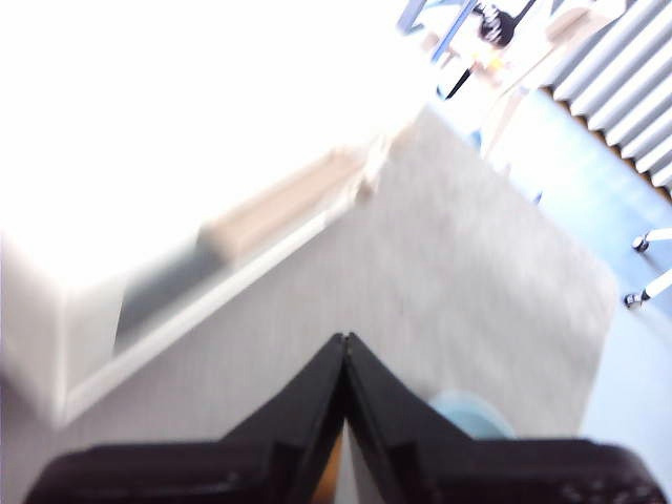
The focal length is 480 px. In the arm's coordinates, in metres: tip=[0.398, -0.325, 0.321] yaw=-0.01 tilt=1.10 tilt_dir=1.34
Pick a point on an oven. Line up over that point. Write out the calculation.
Oven: pixel (127, 210)
Where the gripper would land: (246, 476)
Offset right in the picture ≈ -0.078 m
Offset up in the picture ≈ 0.113 m
Picture right, in the arm's axes = (cos(yaw), sin(yaw)) = (cos(-0.01), sin(-0.01)) = (1.000, -0.010)
Picture up, in the arm's axes = (-sin(yaw), cos(yaw)) = (0.010, 1.000)
Move = offset right × picture right + offset up × picture up = -0.078 × (1.000, -0.010) + 0.113 × (0.010, 1.000) = (-0.077, 0.114) m
New position = tip + move = (0.398, -0.325) + (-0.077, 0.114) = (0.321, -0.211) m
Distance to move = √((-0.077)² + 0.114²) = 0.138 m
Already lined up (within 0.02 m)? 0.138 ≥ 0.02, so no
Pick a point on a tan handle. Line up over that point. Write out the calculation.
Tan handle: pixel (278, 205)
Where the gripper would land: (246, 476)
Offset right in the picture ≈ 0.000 m
Offset up in the picture ≈ 0.159 m
Picture right, in the arm's axes = (cos(yaw), sin(yaw)) = (cos(-0.01), sin(-0.01)) = (1.000, -0.010)
Picture up, in the arm's axes = (-sin(yaw), cos(yaw)) = (0.010, 1.000)
Move = offset right × picture right + offset up × picture up = 0.000 × (1.000, -0.010) + 0.159 × (0.010, 1.000) = (0.002, 0.159) m
New position = tip + move = (0.398, -0.325) + (0.002, 0.159) = (0.400, -0.166) m
Distance to move = √(0.002² + 0.159²) = 0.159 m
Already lined up (within 0.02 m)? 0.159 ≥ 0.02, so no
